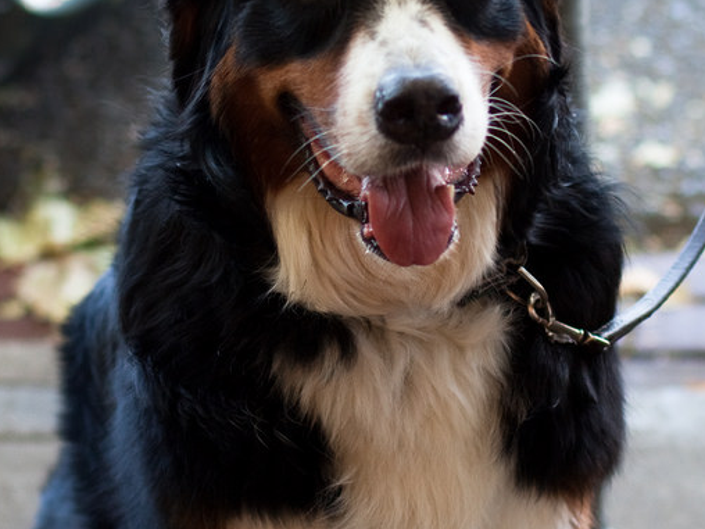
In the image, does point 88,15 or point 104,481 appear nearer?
point 104,481

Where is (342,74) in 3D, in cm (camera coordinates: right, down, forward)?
(-1, -23, 200)

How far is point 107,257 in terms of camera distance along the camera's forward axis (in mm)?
3989

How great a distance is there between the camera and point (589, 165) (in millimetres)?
2219

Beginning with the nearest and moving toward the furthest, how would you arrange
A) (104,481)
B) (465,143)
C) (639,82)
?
(465,143) < (104,481) < (639,82)

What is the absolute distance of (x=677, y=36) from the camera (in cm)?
459

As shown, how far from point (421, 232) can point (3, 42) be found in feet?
7.35

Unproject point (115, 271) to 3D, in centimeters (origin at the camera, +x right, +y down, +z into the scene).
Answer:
(-33, 1, 224)

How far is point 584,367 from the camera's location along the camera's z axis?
2.18 meters

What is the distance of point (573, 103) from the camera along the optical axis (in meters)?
2.30

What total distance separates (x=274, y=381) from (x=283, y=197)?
0.78 feet

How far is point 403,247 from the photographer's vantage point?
2.01 metres

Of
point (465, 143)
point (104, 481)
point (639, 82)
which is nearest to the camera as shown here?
point (465, 143)

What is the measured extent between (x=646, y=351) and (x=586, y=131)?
1.28 meters

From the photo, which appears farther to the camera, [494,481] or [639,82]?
[639,82]

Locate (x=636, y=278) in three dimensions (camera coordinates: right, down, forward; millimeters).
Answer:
(652, 32, 3707)

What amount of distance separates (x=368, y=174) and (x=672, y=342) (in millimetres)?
1751

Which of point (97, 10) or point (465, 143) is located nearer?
point (465, 143)

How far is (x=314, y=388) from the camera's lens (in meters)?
2.10

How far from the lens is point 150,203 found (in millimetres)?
2158

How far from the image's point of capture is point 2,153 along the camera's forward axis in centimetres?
444

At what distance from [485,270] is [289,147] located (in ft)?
0.99

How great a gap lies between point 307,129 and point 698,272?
1.99m
